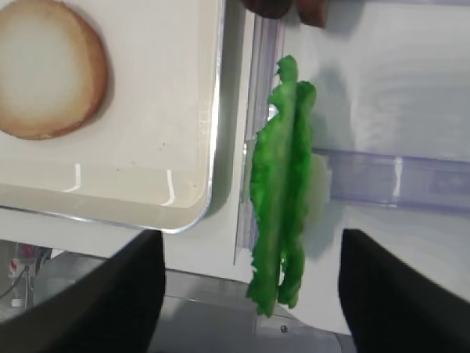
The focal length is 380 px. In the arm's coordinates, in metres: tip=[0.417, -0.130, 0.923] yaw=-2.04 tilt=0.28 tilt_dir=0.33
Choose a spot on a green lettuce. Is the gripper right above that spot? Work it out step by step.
Green lettuce: pixel (281, 181)
Going straight down, the gripper lands at: (260, 236)
Offset right in the image ≈ 0.005 m
Offset up in the image ≈ 0.018 m
Image right, in the arm's axes = (cos(yaw), sin(yaw)) = (cos(-2.04), sin(-2.04)) = (-0.452, -0.892)
Image up, in the arm's axes = (-sin(yaw), cos(yaw)) = (0.892, -0.452)
Move = offset right × image right + offset up × image up = 0.005 × (-0.452, -0.892) + 0.018 × (0.892, -0.452) = (0.014, -0.013) m
Goal = tip + move = (0.417, -0.130) + (0.014, -0.013) = (0.431, -0.143) m
Distance to move = √(0.014² + (-0.013)²) = 0.019 m
Lined up (within 0.02 m)? 0.019 < 0.02, so yes
